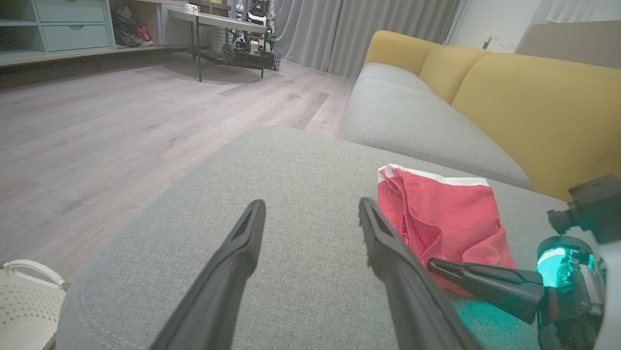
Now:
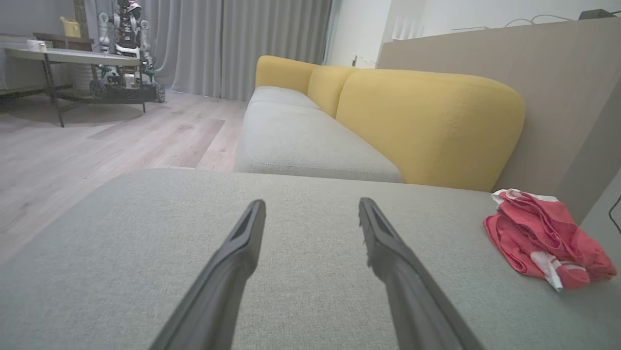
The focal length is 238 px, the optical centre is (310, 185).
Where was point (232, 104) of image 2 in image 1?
[337, 79]
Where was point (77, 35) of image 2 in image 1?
[219, 1]
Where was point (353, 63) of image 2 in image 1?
[485, 45]
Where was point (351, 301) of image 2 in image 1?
hidden
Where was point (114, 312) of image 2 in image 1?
[272, 232]
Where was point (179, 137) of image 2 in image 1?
[288, 104]
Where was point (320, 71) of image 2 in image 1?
[442, 51]
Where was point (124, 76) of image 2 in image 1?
[250, 42]
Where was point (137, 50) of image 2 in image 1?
[264, 19]
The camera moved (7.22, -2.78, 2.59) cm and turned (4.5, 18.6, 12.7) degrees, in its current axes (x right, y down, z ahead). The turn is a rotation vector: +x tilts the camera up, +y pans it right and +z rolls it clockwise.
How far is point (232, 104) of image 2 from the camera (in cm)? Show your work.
Same point in image 1: (337, 79)
Lens distortion: small
With the camera's turn undone = (337, 79) rotated by (-4.5, -18.6, -12.7) degrees = (238, 103)
Shift in x = 238 - 232 = 6 px, too small to triangulate
Depth by eye ≈ 322.2 cm
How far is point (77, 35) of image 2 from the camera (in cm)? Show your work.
Same point in image 1: (219, 1)
Lens distortion: too large to triangulate
Depth by eye ≈ 214.0 cm
